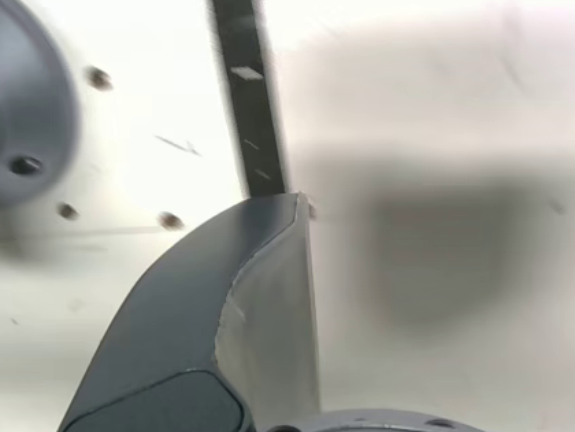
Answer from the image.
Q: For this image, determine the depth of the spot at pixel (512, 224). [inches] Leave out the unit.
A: 9
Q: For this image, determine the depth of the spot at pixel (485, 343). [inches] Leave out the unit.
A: 11
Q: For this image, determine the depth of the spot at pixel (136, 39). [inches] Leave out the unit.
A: 9
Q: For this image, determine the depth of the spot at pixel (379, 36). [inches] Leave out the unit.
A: 8
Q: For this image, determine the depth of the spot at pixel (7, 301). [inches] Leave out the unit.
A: 12
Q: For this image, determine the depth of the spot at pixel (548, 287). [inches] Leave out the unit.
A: 10
